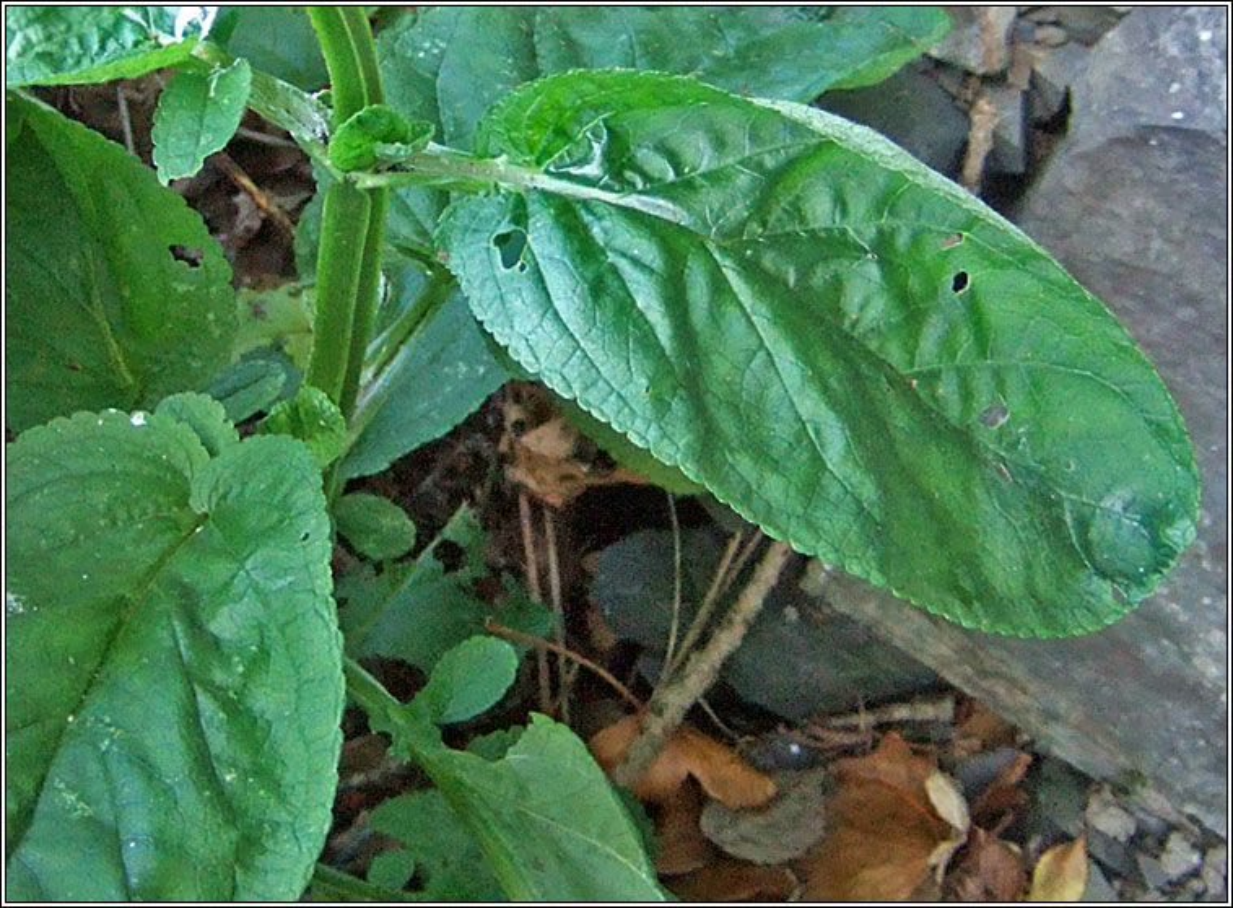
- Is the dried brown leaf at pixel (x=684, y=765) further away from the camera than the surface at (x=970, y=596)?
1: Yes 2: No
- 1
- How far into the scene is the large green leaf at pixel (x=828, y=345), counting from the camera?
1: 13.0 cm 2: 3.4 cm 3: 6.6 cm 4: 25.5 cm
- 4
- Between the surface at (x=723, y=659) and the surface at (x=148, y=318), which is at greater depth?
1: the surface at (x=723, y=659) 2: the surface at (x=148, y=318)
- 1
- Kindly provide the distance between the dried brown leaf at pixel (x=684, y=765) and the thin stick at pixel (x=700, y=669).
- 1.9 cm
